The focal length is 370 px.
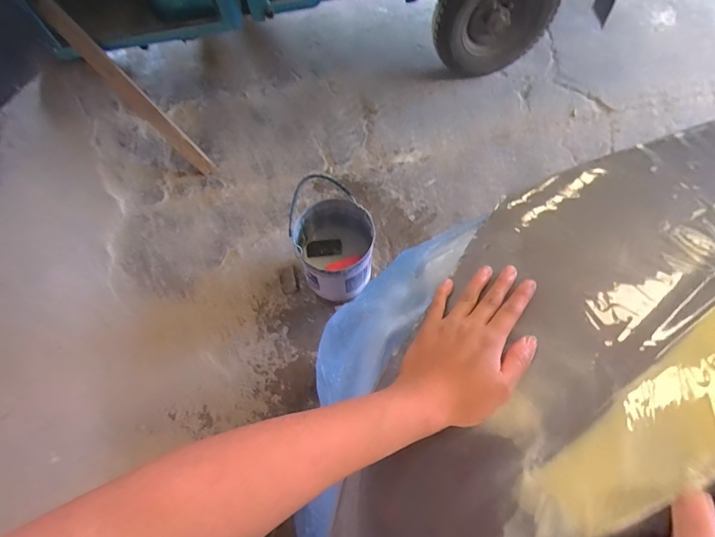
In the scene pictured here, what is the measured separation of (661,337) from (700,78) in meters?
2.56

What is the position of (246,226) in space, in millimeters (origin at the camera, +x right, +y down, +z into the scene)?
(-519, -194, 1741)

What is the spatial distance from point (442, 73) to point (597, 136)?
87.5cm

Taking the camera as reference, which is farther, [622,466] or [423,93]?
[423,93]

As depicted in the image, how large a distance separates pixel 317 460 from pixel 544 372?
24.1 cm

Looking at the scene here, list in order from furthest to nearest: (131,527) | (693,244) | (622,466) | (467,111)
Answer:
(467,111)
(693,244)
(622,466)
(131,527)

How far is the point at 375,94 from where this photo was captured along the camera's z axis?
6.749ft

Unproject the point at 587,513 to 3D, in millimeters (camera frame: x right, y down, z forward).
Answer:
(197, 210, 318)

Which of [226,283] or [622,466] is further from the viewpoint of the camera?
[226,283]

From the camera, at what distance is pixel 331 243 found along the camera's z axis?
146.7 centimetres

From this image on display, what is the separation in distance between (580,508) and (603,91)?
2352mm

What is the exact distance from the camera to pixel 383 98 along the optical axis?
204.1 cm

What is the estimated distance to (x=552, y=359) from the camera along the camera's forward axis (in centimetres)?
37.9

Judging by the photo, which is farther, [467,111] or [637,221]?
[467,111]

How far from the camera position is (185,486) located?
9.29 inches

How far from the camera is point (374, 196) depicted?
1744 millimetres

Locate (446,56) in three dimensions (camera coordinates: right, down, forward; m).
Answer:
(0.465, -1.107, 1.946)

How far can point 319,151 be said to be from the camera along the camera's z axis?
6.309 feet

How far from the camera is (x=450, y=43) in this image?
1868 mm

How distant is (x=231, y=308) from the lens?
1615 millimetres

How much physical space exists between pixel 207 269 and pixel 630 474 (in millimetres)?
1626

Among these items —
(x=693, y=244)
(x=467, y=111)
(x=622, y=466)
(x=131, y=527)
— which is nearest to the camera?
(x=131, y=527)

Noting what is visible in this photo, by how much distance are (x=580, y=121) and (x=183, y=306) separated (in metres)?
2.15
